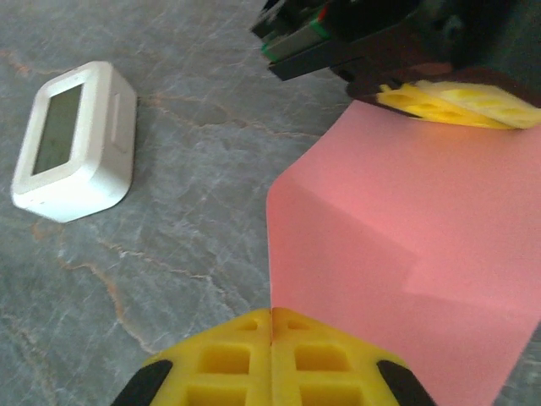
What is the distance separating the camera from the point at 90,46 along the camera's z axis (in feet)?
0.84

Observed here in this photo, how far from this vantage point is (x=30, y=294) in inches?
6.48

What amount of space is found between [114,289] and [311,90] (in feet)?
0.44

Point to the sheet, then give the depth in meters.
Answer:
[397, 254], 0.120 meters

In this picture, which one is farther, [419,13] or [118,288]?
[118,288]

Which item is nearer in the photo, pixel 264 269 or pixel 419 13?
pixel 419 13

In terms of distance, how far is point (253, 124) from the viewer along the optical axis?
16.9 centimetres

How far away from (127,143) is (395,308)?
15.6 cm

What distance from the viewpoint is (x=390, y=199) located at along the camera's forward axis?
5.09 inches

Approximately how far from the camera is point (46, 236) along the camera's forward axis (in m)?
0.18

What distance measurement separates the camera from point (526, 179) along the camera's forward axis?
0.382 feet

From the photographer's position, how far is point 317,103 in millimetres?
162

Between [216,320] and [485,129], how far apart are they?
130 millimetres

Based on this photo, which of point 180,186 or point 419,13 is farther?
point 180,186

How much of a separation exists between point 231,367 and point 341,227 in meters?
0.07

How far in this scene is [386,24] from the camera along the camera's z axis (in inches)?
3.00

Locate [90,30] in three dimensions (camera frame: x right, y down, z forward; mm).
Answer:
(-150, -139, 268)

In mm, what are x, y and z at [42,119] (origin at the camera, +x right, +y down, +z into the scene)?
(-129, -45, 183)
